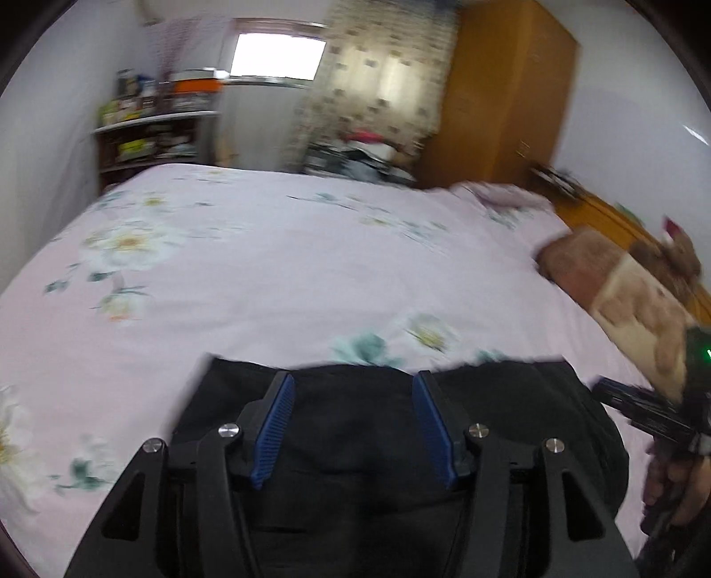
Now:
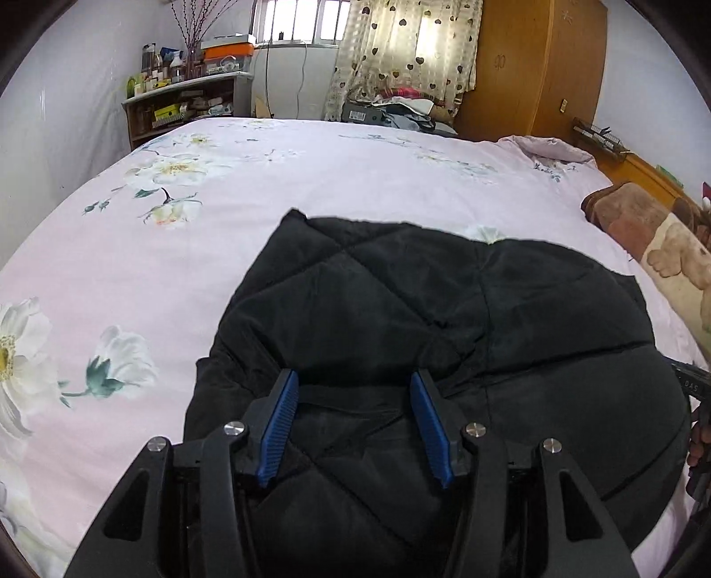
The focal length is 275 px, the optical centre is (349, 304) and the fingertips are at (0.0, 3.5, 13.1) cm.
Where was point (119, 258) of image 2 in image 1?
[80, 357]
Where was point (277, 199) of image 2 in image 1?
[218, 294]
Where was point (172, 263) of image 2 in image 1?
[126, 369]
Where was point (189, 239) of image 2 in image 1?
[138, 342]
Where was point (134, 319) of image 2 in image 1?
[101, 423]
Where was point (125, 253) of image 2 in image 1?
[85, 352]
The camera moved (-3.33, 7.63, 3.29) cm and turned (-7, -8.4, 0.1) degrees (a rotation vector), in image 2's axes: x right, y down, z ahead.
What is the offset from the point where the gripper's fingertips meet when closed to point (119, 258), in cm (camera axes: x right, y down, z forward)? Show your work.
Same point in image 1: (80, 357)
Lens distortion: too large to triangulate
Estimated depth ≈ 19.3 cm
Right of the camera ≈ -22.3 cm
Down from the camera ≈ -4.4 cm
From the fingertips = (right, down, depth) − fingertips = (-22.3, -4.4, 19.3) − (0.0, 3.5, 13.1) = (-22.3, -7.9, 6.2) cm
Between the fingers? no
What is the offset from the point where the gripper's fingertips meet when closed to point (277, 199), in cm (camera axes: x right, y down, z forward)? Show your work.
Same point in image 1: (218, 294)
Lens distortion: too large to triangulate
Estimated depth ≈ 31.5 cm
Right of the camera ≈ -8.9 cm
Down from the camera ≈ -13.0 cm
From the fingertips = (right, down, depth) − fingertips = (-8.9, -13.0, 31.5) − (0.0, 3.5, 13.1) = (-8.9, -16.5, 18.4) cm
Between the fingers? no
